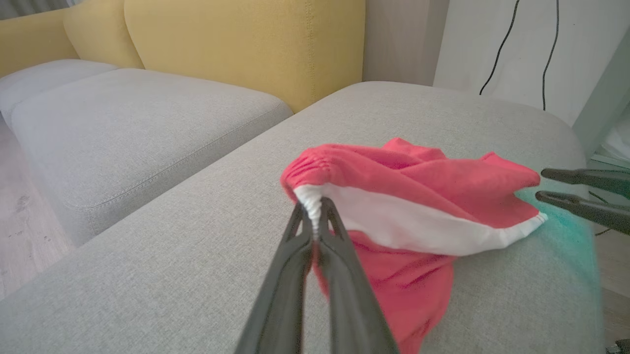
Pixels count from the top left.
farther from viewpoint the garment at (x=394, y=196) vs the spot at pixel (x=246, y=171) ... The spot at pixel (x=246, y=171).
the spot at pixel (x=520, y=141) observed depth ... 37 centimetres.
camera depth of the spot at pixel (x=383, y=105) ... 48 centimetres.
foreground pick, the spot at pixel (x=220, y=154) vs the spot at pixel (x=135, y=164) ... The spot at pixel (x=135, y=164).
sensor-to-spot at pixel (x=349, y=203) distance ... 11 centimetres.
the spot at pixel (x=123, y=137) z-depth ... 52 centimetres.
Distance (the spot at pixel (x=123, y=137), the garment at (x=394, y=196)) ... 62 centimetres.
